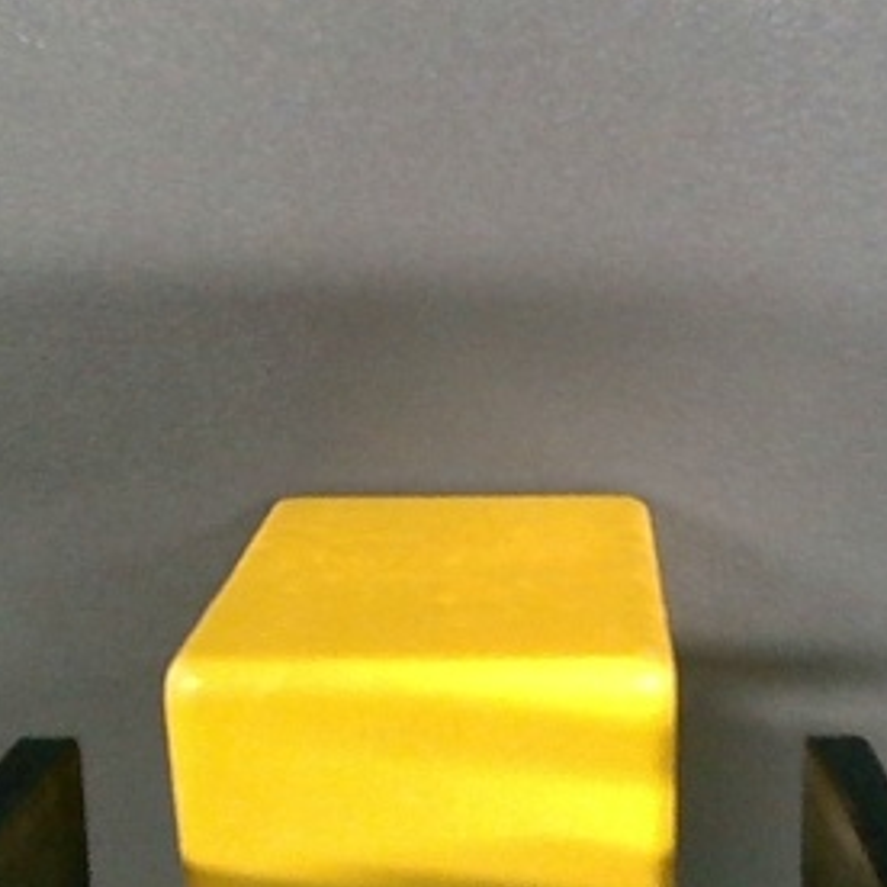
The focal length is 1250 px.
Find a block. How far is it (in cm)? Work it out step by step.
Location: (429, 821)
Opposite edges: (171, 792), (676, 792)
Size in pixels = 676 - 171 = 505 px
Real size ≈ 4.9 cm
Depth = focal length × real size / size in pixels = 1250 × 4.9 / 505 = 12.1 cm
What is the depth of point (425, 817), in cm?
12.0
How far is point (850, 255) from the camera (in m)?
0.16
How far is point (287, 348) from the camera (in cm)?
16.4
